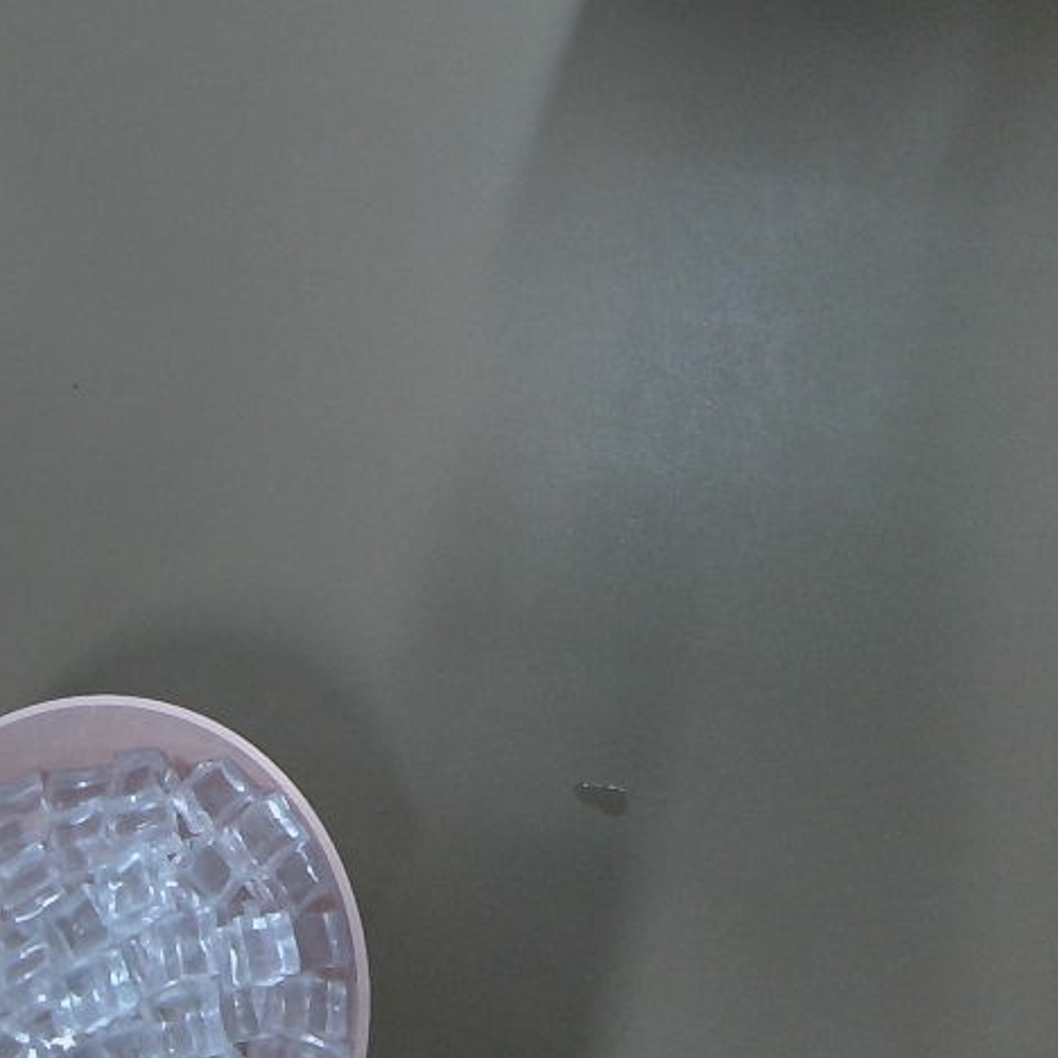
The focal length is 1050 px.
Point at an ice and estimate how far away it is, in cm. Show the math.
Location: (12, 808)
Endpoints: (7, 784), (27, 844)
Span in the image = sqrt((27 - 7)**2 + (844 - 784)**2) = 63 px
Actual span ~ 2.5 cm
Distance from the camera = focal length * actual span / span in the image = 1050 * 2.5 / 63 = 41.7 cm
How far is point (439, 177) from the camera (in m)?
0.535
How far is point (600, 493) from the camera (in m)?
0.468
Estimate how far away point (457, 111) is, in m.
0.546
